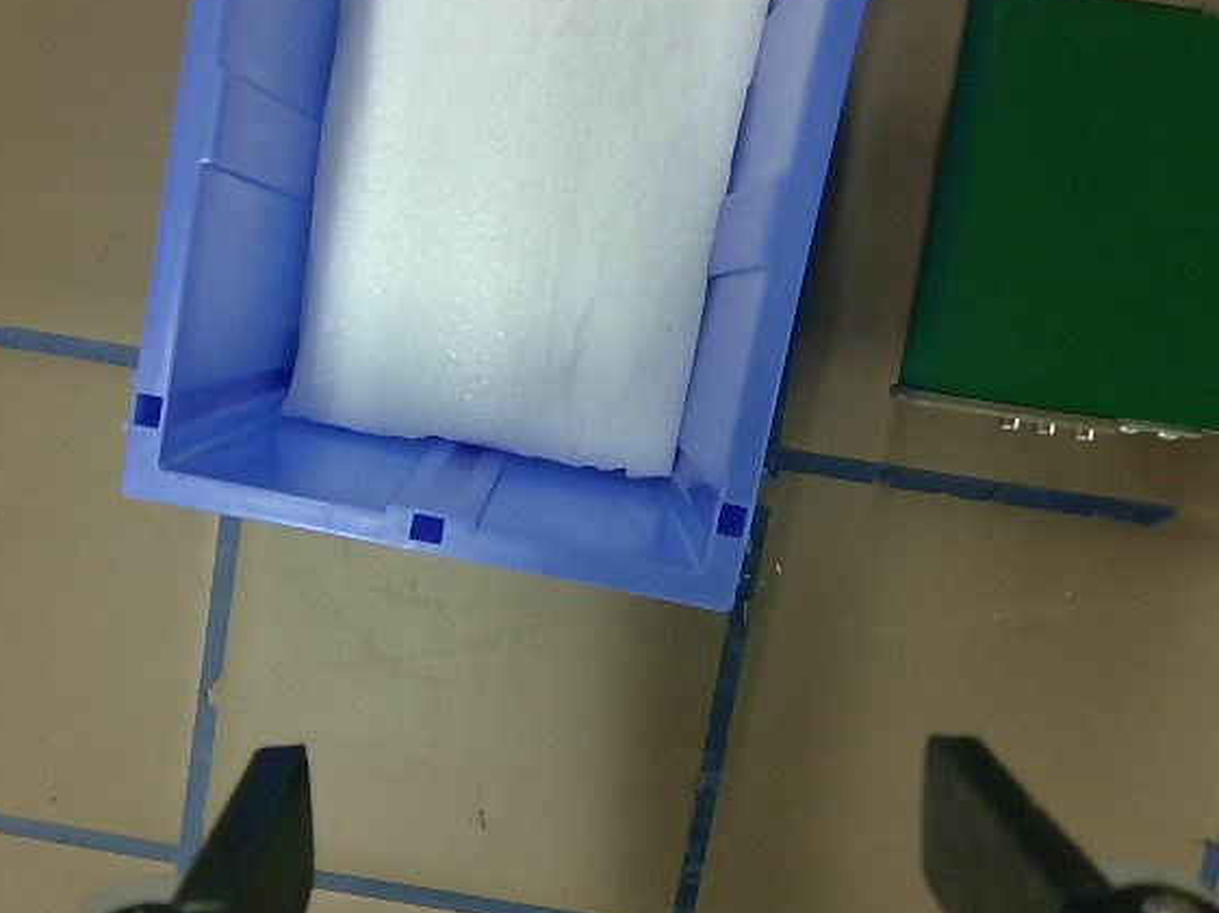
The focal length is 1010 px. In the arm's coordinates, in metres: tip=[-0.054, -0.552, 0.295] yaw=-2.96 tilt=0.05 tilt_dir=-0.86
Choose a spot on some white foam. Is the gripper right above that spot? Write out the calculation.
White foam: pixel (547, 44)
Where the gripper would land: (587, 547)
Offset right in the picture ≈ -0.011 m
Offset up in the picture ≈ 0.187 m
Picture right, in the arm's axes = (cos(yaw), sin(yaw)) = (cos(-2.96), sin(-2.96)) = (-0.984, -0.181)
Picture up, in the arm's axes = (-sin(yaw), cos(yaw)) = (0.181, -0.984)
Move = offset right × picture right + offset up × picture up = -0.011 × (-0.984, -0.181) + 0.187 × (0.181, -0.984) = (0.045, -0.182) m
New position = tip + move = (-0.054, -0.552) + (0.045, -0.182) = (-0.009, -0.734) m
Length of the move = √(0.045² + (-0.182)²) = 0.187 m
Lined up (within 0.02 m)? 0.187 ≥ 0.02, so no
